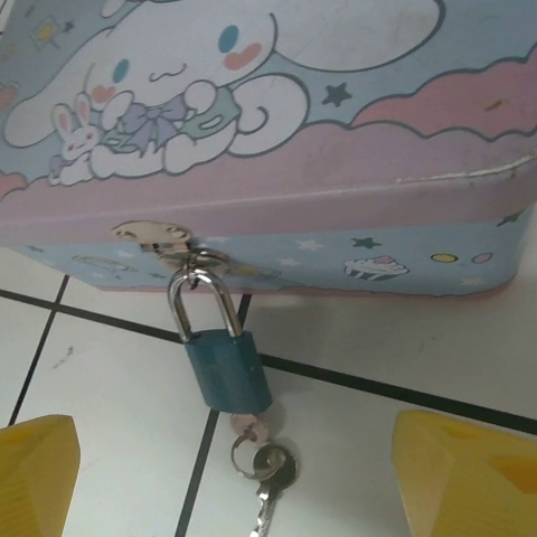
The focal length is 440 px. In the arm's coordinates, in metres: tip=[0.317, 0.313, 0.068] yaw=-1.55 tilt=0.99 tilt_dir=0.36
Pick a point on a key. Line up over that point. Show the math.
Key: pixel (270, 463)
Where the gripper would land: (314, 451)
Error right in the picture ≈ -0.014 m
Error up in the picture ≈ -0.003 m
Picture right, in the arm's axes = (cos(yaw), sin(yaw)) = (cos(-1.55), sin(-1.55)) = (0.021, -1.000)
Picture up, in the arm's axes = (-sin(yaw), cos(yaw)) = (1.000, 0.021)
Move = error right * picture right + error up * picture up = -0.014 * (0.021, -1.000) + (-0.003) * (1.000, 0.021) = (-0.003, 0.014) m
New position = tip + move = (0.317, 0.313) + (-0.003, 0.014) = (0.314, 0.327) m
Length of the move = sqrt((-0.003)^2 + 0.014^2) = 0.014 m
Lined up before moving (within 0.02 m)? 0.014 < 0.02, so yes
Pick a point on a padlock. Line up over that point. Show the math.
Padlock: pixel (225, 367)
Where the gripper would land: (314, 451)
Error right in the picture ≈ -0.018 m
Error up in the picture ≈ 0.023 m
Picture right, in the arm's axes = (cos(yaw), sin(yaw)) = (cos(-1.55), sin(-1.55)) = (0.021, -1.000)
Picture up, in the arm's axes = (-sin(yaw), cos(yaw)) = (1.000, 0.021)
Move = error right * picture right + error up * picture up = -0.018 * (0.021, -1.000) + 0.023 * (1.000, 0.021) = (0.023, 0.018) m
New position = tip + move = (0.317, 0.313) + (0.023, 0.018) = (0.340, 0.331) m
Length of the move = sqrt(0.023^2 + 0.018^2) = 0.029 m
Lined up before moving (within 0.02 m)? 0.029 >= 0.02, so no
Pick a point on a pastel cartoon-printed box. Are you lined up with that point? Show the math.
Pastel cartoon-printed box: pixel (337, 147)
Where the gripper would land: (314, 451)
Error right in the picture ≈ 0.034 m
Error up in the picture ≈ 0.047 m
Picture right, in the arm's axes = (cos(yaw), sin(yaw)) = (cos(-1.55), sin(-1.55)) = (0.021, -1.000)
Picture up, in the arm's axes = (-sin(yaw), cos(yaw)) = (1.000, 0.021)
Move = error right * picture right + error up * picture up = 0.034 * (0.021, -1.000) + 0.047 * (1.000, 0.021) = (0.048, -0.033) m
New position = tip + move = (0.317, 0.313) + (0.048, -0.033) = (0.365, 0.280) m
Length of the move = sqrt(0.048^2 + (-0.033)^2) = 0.058 m
Lined up (within 0.02 m)? 0.058 >= 0.02, so no
